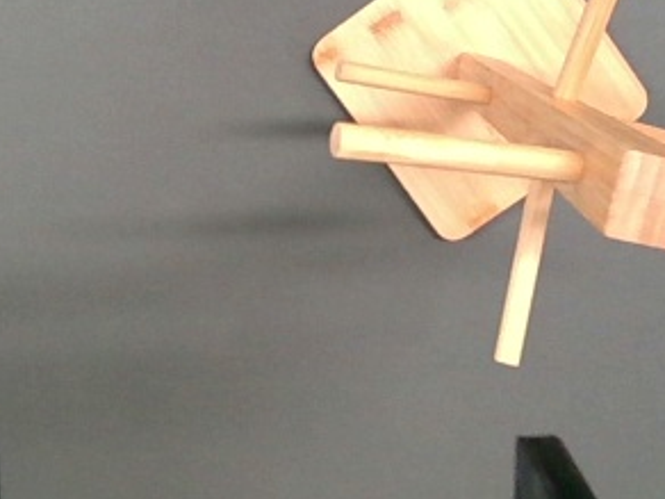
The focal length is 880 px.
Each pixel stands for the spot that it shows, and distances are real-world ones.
The straight-line distance between the spot at (203, 415) and the spot at (278, 383) is 2 inches.
From where the picture was taken, the spot at (324, 51) is about 22 inches away.
Along the camera's viewing axis, the spot at (456, 240) is 24 inches out.
The distance between the lens and the spot at (340, 76) is 17 inches.
The distance of the spot at (618, 431) from the spot at (340, 76) is about 14 inches.
The camera's distance to the spot at (618, 431) comes out to 25 inches.
